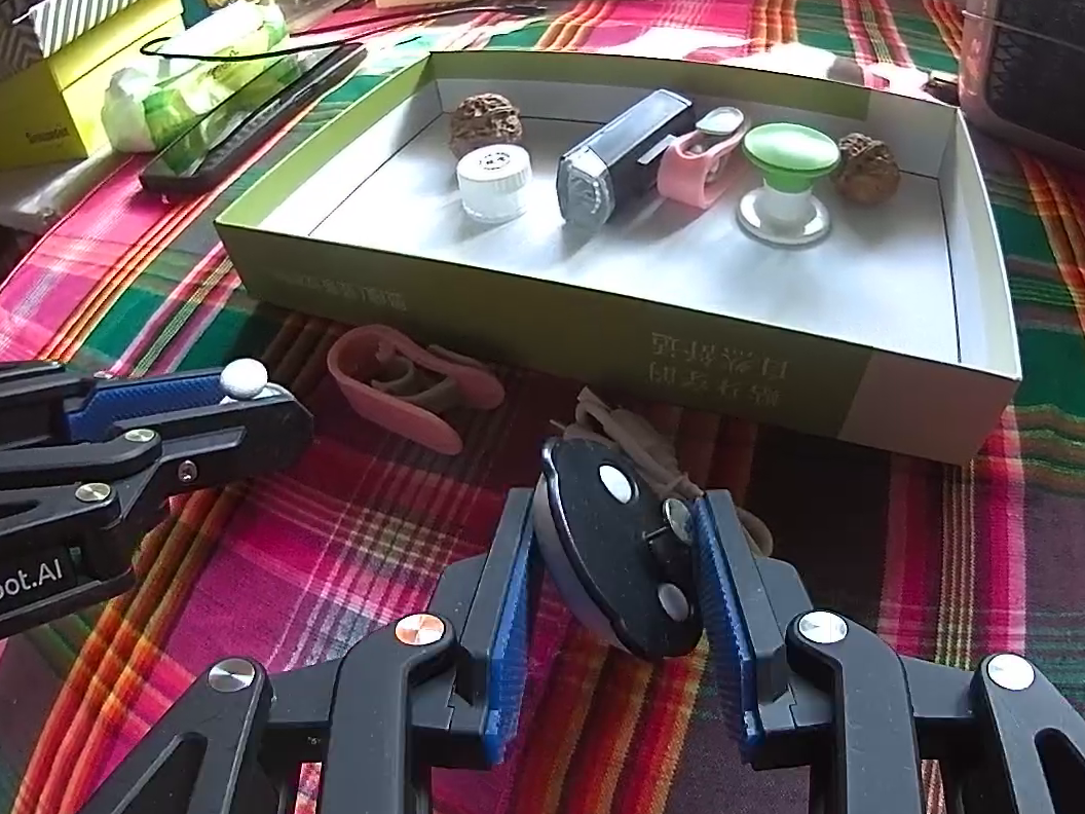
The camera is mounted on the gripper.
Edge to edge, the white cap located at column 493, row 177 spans 0.026 m.
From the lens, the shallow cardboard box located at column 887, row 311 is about 0.186 m away.
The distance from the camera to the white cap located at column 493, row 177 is 0.215 m.
